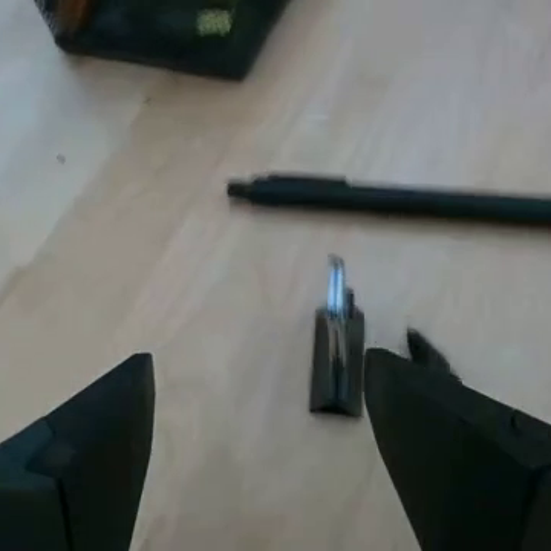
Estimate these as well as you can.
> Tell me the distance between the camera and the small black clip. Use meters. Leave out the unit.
0.146
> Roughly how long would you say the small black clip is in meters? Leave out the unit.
0.045
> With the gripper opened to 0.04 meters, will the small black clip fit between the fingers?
yes
